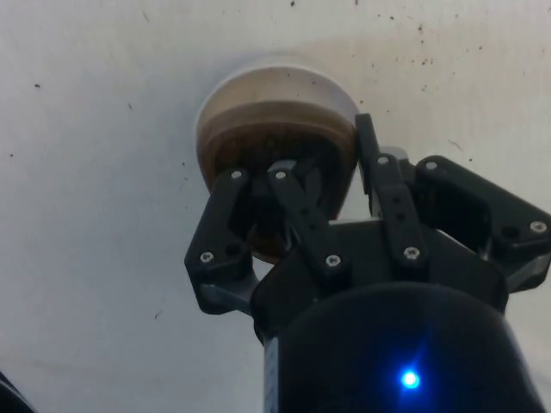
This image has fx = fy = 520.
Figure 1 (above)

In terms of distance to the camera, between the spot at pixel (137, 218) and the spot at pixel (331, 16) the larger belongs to the spot at pixel (137, 218).
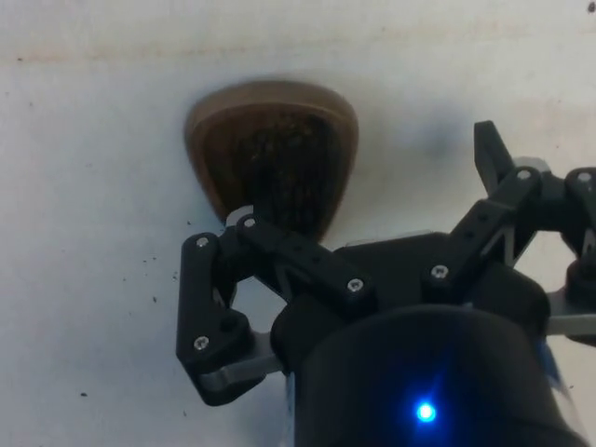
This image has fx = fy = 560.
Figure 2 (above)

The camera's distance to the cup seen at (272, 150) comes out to 265 mm.
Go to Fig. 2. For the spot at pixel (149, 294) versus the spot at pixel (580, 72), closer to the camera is the spot at pixel (580, 72).
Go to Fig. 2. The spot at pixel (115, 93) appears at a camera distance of 256 mm.
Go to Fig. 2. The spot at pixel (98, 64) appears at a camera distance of 248 mm.
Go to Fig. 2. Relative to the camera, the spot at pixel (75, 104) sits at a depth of 259 mm.
